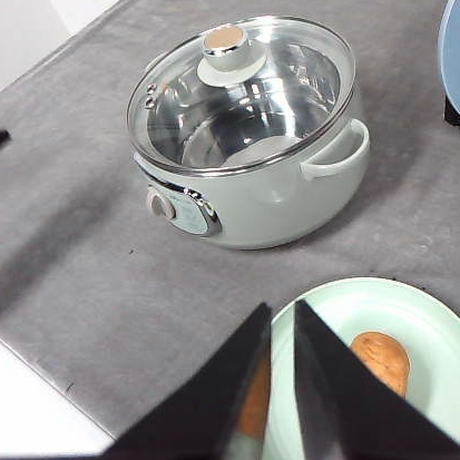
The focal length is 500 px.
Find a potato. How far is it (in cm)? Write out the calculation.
Location: (381, 362)
Opposite edges: (361, 333), (407, 379)
Apparent size = sqrt((407 - 361)^2 + (379 - 333)^2) = 65 px
True size: about 5.1 cm
Distance = focal length * true size / apparent size = 500 * 5.1 / 65 = 39.2 cm
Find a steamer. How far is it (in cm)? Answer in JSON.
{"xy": [251, 144], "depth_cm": 61.3}
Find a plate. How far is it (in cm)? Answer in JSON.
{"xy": [450, 389], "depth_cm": 41.0}
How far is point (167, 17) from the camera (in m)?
0.93
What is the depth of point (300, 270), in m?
0.52
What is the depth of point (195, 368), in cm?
47.8
